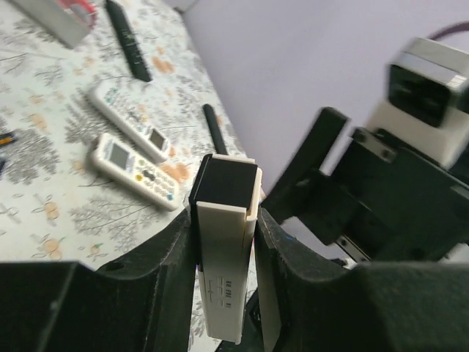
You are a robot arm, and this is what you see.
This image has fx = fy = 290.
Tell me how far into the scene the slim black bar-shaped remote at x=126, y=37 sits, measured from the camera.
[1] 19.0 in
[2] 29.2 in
1
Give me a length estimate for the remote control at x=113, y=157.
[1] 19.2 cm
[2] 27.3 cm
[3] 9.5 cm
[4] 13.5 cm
4
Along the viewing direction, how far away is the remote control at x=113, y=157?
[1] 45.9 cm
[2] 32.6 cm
2
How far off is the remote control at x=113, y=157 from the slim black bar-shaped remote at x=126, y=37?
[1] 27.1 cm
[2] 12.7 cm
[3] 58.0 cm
1
